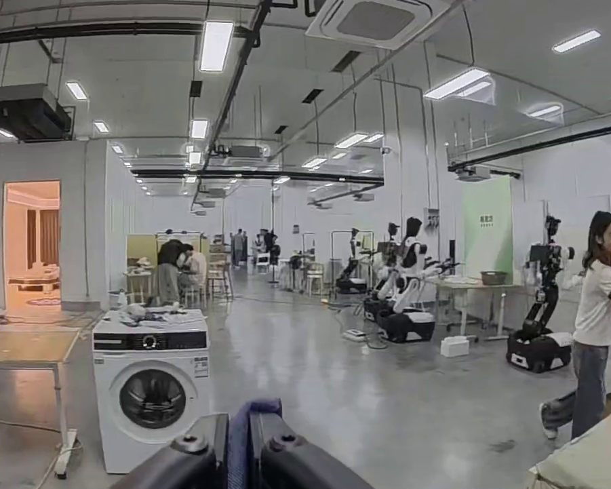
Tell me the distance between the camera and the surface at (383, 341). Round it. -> ~16 feet
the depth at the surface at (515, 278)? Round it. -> ~15 feet
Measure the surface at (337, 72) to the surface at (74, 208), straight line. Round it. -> ~21 feet
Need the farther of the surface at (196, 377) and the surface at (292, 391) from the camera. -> The surface at (292, 391)
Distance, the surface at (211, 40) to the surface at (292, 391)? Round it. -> ~12 feet
